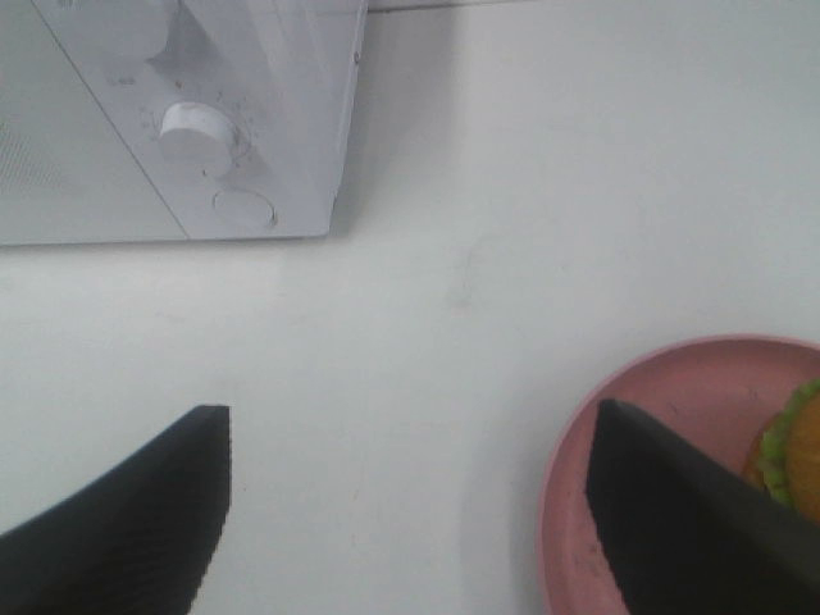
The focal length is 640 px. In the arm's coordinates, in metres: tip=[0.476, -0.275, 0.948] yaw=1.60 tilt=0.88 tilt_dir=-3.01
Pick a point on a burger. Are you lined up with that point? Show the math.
Burger: at (797, 451)
Where the gripper would land if lowered vertically: (452, 567)
Error right in the image ≈ 0.136 m
Error up in the image ≈ 0.032 m
Image right, in the arm's axes = (cos(yaw), sin(yaw)) = (cos(1.60), sin(1.60)) = (-0.029, 1.000)
Image up, in the arm's axes = (-sin(yaw), cos(yaw)) = (-1.000, -0.029)
Move = error right × image right + error up × image up = 0.136 × (-0.029, 1.000) + 0.032 × (-1.000, -0.029) = (-0.036, 0.135) m
Goal = tip + move = (0.476, -0.275) + (-0.036, 0.135) = (0.440, -0.140) m
Length of the move = √((-0.036)² + 0.135²) = 0.140 m
Lined up (within 0.02 m)? 0.140 ≥ 0.02, so no
